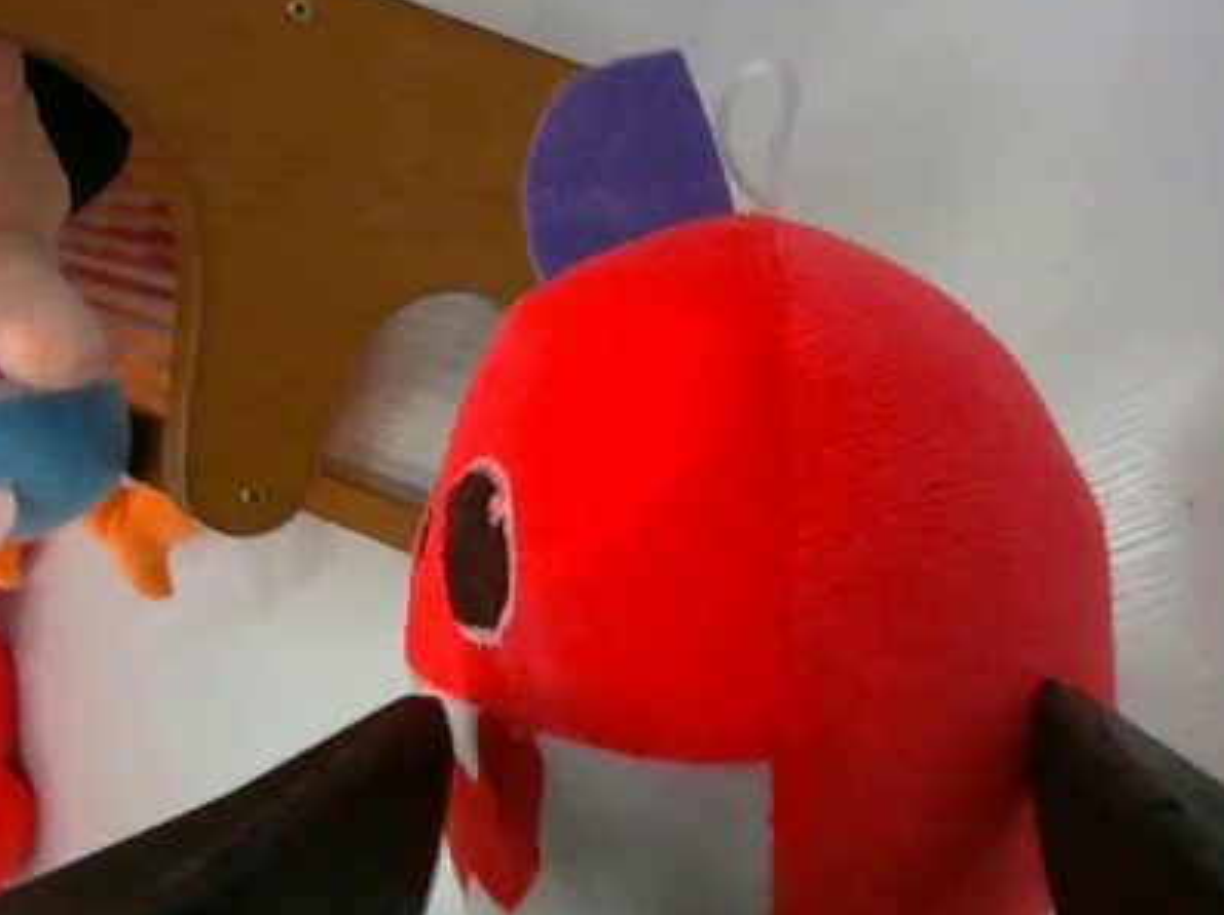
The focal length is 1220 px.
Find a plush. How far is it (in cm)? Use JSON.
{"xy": [756, 568], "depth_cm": 12.2}
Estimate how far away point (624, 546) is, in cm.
12.3
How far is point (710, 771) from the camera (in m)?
0.122
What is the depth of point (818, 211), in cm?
39.9
